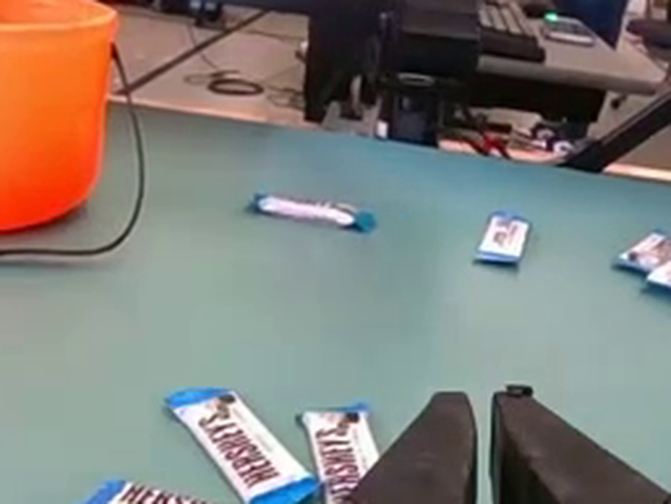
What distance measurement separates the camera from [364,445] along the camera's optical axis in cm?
36.7

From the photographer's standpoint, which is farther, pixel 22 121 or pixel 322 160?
pixel 322 160

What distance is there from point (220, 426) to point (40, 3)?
0.38 meters

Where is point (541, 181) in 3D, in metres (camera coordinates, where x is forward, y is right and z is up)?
(0.761, 0.189, 0.064)

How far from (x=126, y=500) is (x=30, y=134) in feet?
0.89

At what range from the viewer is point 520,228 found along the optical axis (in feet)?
2.08

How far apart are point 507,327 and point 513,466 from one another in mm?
419

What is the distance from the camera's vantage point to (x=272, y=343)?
454 millimetres

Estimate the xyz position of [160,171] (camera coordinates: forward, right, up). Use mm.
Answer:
(683, -136, 63)

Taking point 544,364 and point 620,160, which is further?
point 620,160

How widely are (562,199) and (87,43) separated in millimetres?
407

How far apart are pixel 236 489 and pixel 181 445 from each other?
0.04m

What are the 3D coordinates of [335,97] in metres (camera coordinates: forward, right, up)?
(1.056, 0.002, 0.190)

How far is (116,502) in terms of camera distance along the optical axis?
0.32 m

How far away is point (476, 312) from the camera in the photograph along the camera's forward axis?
1.676 feet

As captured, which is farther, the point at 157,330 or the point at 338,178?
the point at 338,178

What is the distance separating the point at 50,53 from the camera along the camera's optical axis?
0.50 metres

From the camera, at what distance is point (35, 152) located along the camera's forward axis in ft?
1.71

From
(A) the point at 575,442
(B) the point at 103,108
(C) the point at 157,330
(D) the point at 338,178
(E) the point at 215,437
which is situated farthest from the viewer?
(D) the point at 338,178

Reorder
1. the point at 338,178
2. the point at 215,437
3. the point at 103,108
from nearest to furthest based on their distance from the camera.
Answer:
the point at 215,437
the point at 103,108
the point at 338,178

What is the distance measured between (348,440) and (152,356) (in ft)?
0.39

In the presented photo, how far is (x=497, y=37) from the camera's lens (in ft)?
3.66

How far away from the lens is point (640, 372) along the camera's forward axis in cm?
46.3
